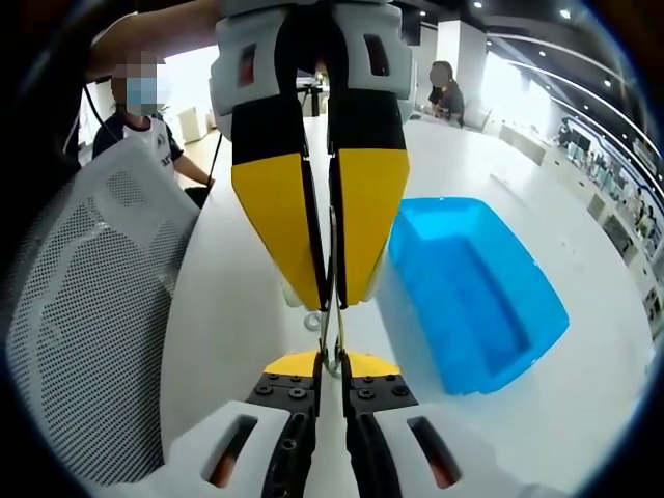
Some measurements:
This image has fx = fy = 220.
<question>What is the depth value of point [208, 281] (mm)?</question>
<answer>184</answer>
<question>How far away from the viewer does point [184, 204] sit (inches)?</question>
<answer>9.6</answer>
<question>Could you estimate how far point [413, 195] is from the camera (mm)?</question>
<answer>292</answer>
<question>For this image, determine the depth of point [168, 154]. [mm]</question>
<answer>577</answer>
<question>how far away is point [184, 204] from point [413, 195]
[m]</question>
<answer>0.322</answer>
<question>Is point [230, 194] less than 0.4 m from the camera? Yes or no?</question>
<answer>yes</answer>
